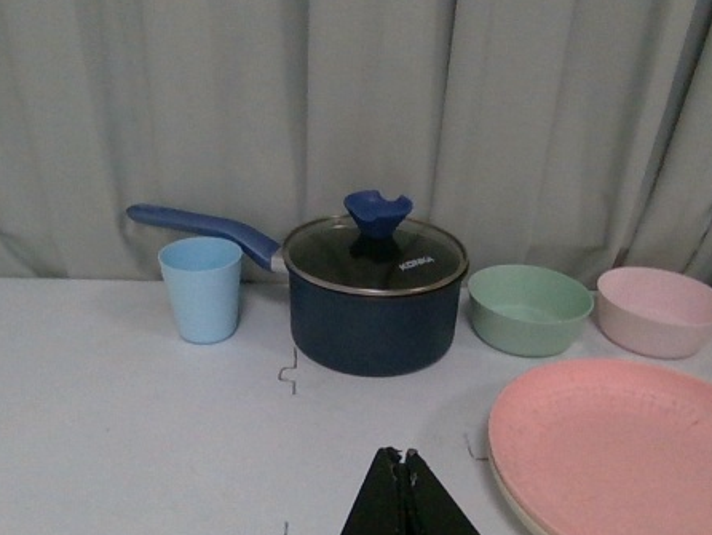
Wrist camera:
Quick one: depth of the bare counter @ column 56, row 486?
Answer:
43.0 centimeters
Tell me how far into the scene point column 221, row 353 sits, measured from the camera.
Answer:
58.8 centimeters
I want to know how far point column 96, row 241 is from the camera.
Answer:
66.7 centimeters
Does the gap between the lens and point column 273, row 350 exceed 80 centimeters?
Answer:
no
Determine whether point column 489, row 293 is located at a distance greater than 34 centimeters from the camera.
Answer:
yes
